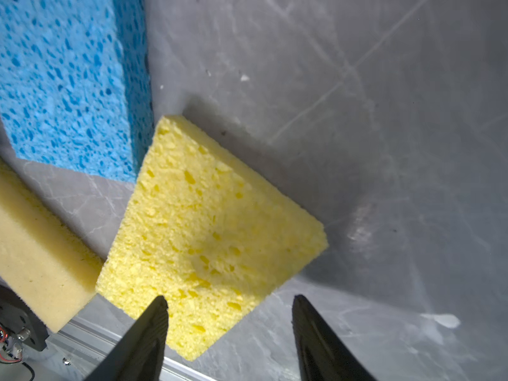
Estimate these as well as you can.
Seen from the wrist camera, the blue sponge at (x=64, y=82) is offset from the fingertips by 6.5cm to the left.
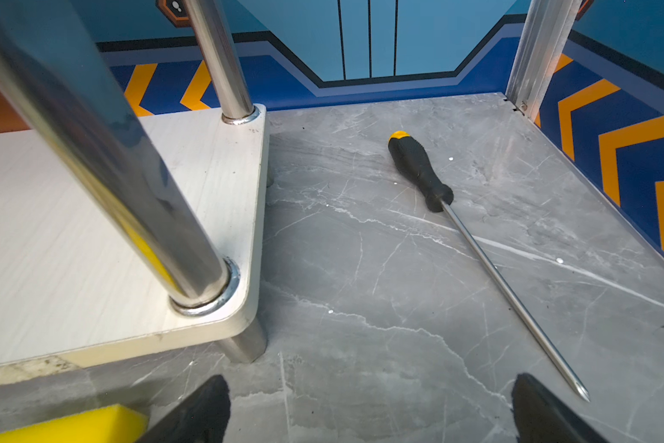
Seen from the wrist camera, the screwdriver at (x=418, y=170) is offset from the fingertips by 4.8cm to the right.
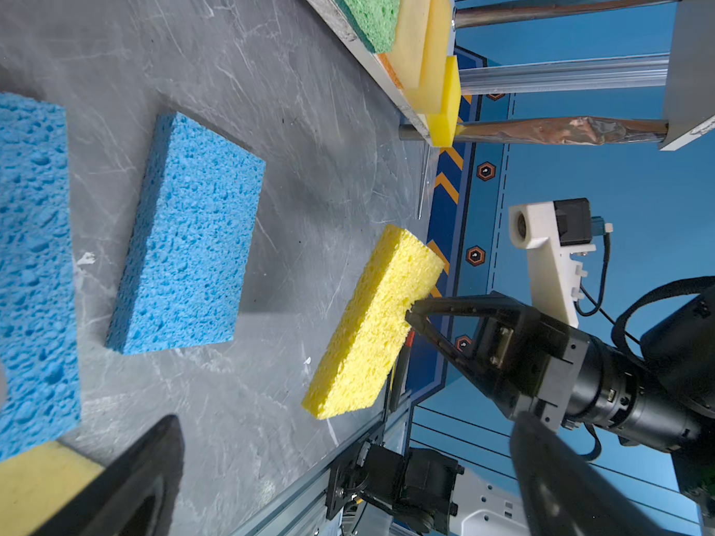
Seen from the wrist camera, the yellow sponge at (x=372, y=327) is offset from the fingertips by 1.8cm to the right.
